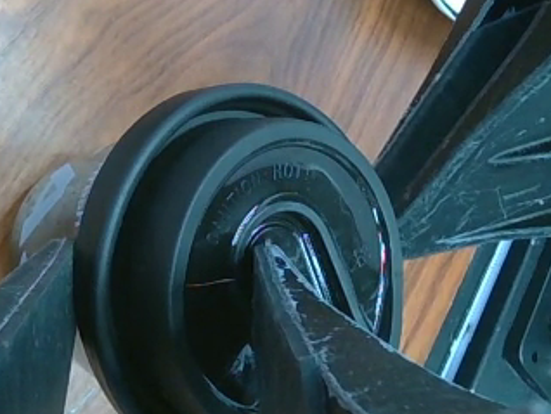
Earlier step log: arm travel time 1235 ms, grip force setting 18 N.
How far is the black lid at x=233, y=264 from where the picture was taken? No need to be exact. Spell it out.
fourteen centimetres
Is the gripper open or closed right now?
The gripper is open, with its fingers spread apart.
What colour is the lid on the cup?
The lid is black.
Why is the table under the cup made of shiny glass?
The table isn't glass; it has a brown wood-grain surface.
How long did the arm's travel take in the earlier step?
The arm's travel took 1235 ms.
